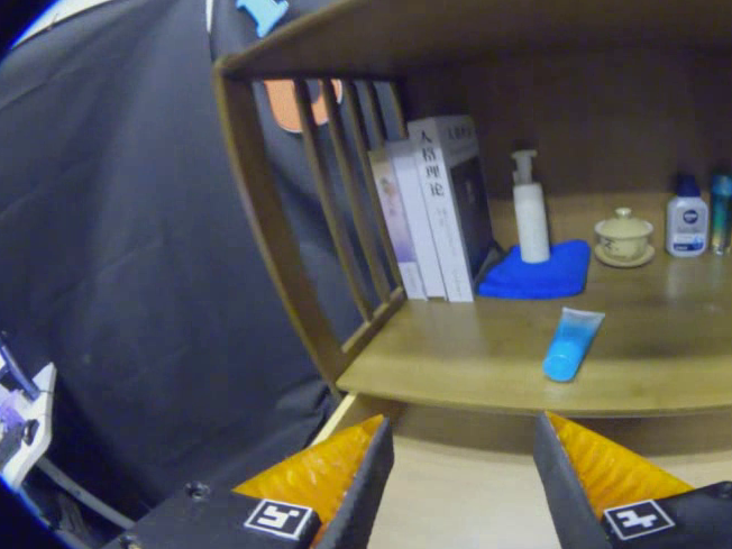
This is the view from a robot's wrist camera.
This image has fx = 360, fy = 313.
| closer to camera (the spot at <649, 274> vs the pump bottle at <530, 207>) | the spot at <649, 274> |
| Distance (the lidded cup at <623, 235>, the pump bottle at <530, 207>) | 13.7 cm |
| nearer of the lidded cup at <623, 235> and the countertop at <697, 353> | the countertop |
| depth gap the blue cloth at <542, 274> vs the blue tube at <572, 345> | 14.5 cm |
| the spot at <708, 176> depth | 31.4 cm |
